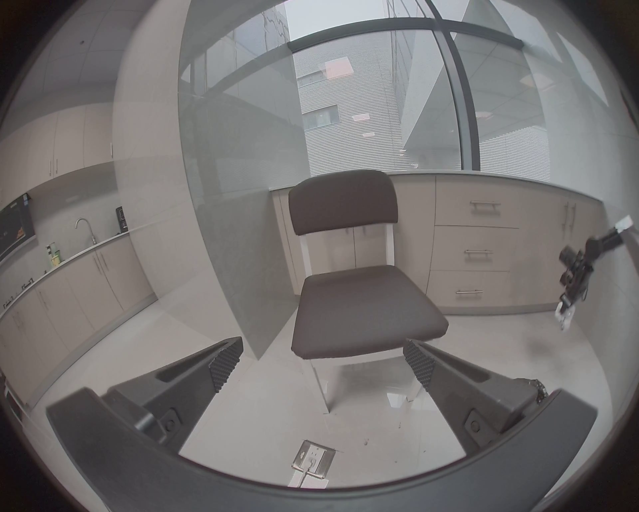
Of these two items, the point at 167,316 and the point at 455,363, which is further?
the point at 167,316

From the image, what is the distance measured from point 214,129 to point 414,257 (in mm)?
1015

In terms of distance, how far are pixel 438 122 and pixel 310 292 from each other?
1355 mm

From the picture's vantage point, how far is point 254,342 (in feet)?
2.513

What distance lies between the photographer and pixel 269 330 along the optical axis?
88.2 centimetres

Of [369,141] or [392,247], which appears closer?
[392,247]

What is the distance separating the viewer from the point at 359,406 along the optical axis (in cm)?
52.8

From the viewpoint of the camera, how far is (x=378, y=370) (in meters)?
0.661

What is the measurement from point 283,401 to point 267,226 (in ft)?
2.682

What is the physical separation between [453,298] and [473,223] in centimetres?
41.0

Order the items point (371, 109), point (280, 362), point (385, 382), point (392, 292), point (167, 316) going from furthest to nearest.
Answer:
point (167, 316) → point (371, 109) → point (280, 362) → point (385, 382) → point (392, 292)

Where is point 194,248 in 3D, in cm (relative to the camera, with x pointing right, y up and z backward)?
(-47.8, 3.0, -56.4)

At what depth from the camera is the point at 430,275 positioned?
0.767 meters

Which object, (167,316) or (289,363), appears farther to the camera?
(167,316)

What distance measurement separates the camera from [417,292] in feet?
1.479

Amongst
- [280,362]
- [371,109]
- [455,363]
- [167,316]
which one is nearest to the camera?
[455,363]

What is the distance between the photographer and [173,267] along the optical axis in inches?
28.13

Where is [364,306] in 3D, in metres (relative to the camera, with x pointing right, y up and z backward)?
(0.120, -0.134, -0.445)

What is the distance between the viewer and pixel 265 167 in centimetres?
80.0

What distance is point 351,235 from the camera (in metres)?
0.836

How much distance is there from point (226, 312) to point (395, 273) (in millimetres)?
700

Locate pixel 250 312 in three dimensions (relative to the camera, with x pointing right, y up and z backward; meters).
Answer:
(-0.327, -0.265, -0.750)

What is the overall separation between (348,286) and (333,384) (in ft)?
1.524
